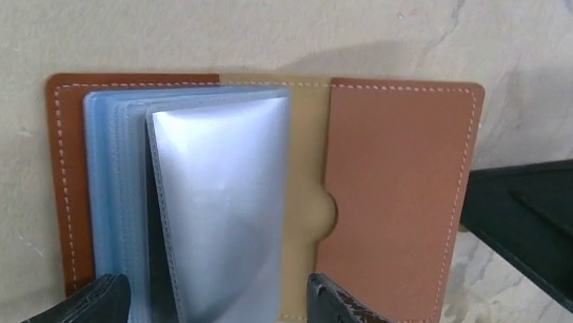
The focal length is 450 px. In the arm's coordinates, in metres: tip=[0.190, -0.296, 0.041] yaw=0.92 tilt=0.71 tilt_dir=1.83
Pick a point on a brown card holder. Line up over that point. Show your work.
Brown card holder: pixel (397, 192)
Going straight down, the gripper lands at: (215, 283)
Gap right in the picture ~ 0.079 m
Gap up in the picture ~ 0.021 m
Picture right, in the arm's axes = (cos(yaw), sin(yaw)) = (cos(0.92), sin(0.92)) = (0.606, 0.796)
Picture up, in the arm's axes = (-sin(yaw), cos(yaw)) = (-0.796, 0.606)
Move = gap right * picture right + gap up * picture up = 0.079 * (0.606, 0.796) + 0.021 * (-0.796, 0.606) = (0.031, 0.076) m
Goal = tip + move = (0.190, -0.296) + (0.031, 0.076) = (0.221, -0.220) m
Distance to move = sqrt(0.031**2 + 0.076**2) = 0.082 m
Lined up before the move (within 0.02 m)? 0.082 >= 0.02, so no
